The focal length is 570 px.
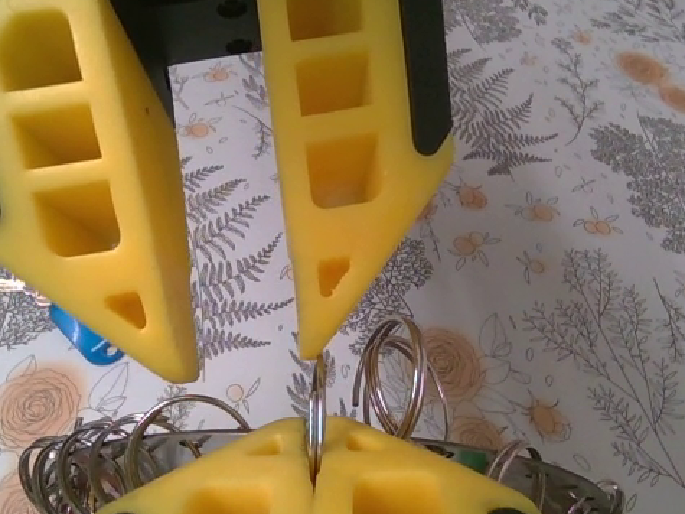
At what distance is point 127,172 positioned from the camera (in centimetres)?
7.6

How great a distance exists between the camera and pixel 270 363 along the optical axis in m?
0.279

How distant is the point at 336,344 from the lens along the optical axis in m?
0.289

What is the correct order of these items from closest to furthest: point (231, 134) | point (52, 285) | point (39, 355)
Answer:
point (52, 285), point (39, 355), point (231, 134)

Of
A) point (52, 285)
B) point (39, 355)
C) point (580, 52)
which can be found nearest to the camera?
point (52, 285)

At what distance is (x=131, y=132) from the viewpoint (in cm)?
7.7

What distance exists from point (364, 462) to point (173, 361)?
0.030 meters

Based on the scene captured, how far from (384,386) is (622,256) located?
0.172 metres

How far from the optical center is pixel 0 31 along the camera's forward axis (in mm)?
71

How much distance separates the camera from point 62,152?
0.271ft

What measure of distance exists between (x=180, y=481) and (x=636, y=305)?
315mm

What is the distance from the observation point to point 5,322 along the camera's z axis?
0.889 feet

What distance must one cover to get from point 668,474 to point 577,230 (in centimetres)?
14.2

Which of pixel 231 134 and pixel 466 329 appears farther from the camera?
pixel 231 134

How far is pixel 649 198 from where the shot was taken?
0.377m

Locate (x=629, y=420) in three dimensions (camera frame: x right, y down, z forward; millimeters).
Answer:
(139, 80, 286)

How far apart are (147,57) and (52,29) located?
0.029 metres

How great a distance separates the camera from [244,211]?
12.97 inches

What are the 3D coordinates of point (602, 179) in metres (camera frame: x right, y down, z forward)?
(0.171, -0.051, 0.381)

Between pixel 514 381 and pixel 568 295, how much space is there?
0.221 feet

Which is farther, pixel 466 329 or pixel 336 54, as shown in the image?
pixel 466 329

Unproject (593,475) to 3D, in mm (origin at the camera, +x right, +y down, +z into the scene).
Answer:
(114, 100, 268)

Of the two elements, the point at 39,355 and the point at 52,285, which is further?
the point at 39,355
